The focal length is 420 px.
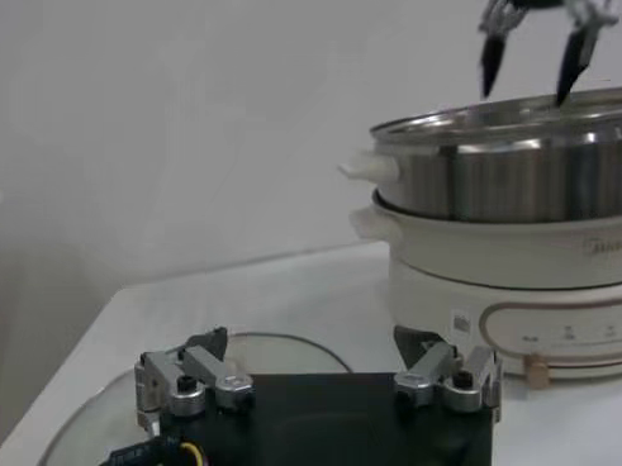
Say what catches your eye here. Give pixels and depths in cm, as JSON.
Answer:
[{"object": "steamer", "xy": [552, 158], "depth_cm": 30.2}]

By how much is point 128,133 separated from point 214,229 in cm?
21.1

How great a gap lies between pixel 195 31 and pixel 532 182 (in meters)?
0.542

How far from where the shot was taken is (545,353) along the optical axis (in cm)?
34.8

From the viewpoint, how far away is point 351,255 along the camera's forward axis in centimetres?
71.0

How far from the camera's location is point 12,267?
27.25 inches

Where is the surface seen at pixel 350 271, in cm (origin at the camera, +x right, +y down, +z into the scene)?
(6.0, 6.0, 64.9)

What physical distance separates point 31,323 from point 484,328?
0.754 meters

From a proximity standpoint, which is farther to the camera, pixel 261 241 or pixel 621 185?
pixel 261 241

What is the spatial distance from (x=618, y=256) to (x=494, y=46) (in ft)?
0.790

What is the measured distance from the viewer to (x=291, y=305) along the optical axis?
56.7 centimetres

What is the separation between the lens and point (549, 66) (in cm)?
72.3

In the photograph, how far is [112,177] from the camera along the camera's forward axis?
676mm

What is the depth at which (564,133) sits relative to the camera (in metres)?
0.296

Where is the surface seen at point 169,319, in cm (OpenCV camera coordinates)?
(-20.0, 12.2, 57.3)

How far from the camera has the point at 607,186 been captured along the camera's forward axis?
0.986 ft

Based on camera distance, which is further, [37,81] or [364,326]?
[37,81]

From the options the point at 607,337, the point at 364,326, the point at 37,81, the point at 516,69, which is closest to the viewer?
the point at 607,337
